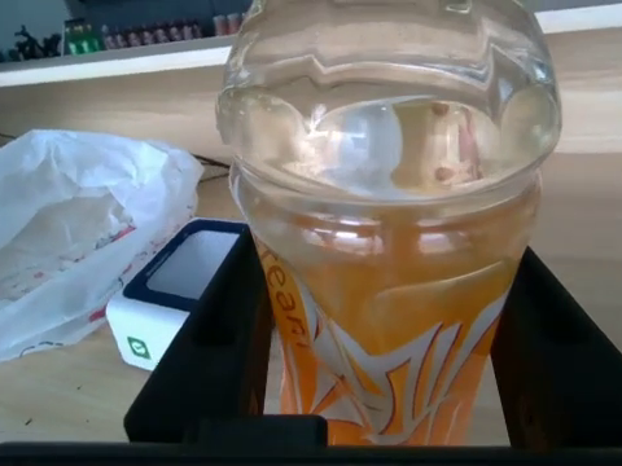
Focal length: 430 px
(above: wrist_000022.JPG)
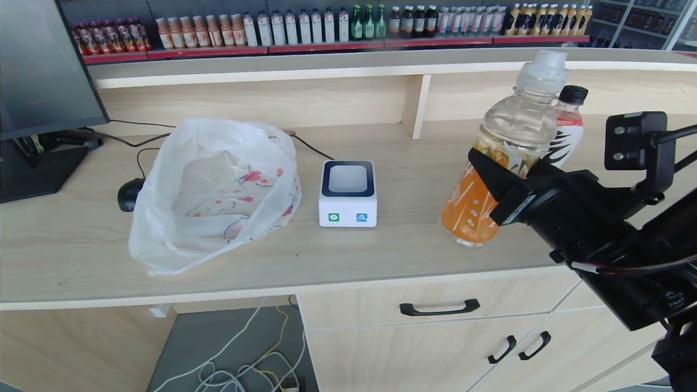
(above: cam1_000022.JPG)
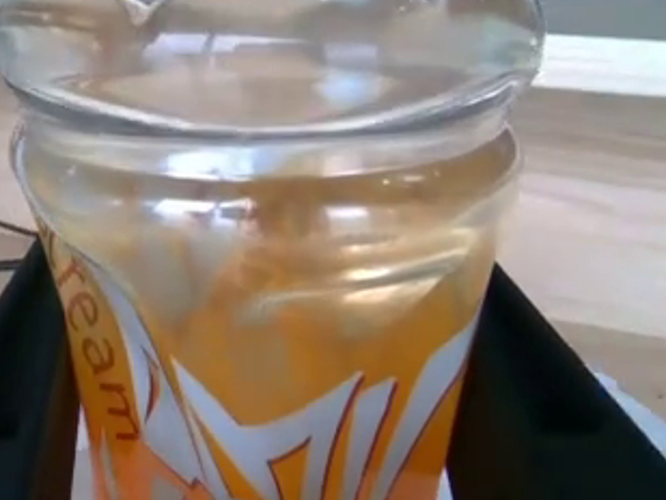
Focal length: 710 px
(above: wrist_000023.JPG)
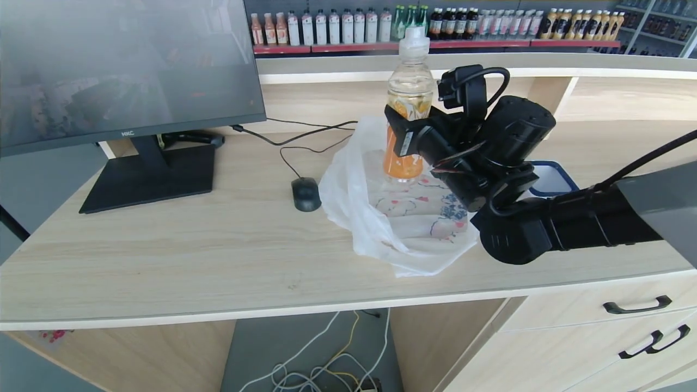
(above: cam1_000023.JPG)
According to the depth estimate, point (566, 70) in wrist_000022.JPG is 0.455 metres from the camera.
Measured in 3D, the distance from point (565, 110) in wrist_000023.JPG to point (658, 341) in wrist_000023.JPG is 0.145 metres.
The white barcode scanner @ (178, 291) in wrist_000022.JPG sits 0.302 metres from the camera.
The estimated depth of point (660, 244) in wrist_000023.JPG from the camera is 0.417 metres.
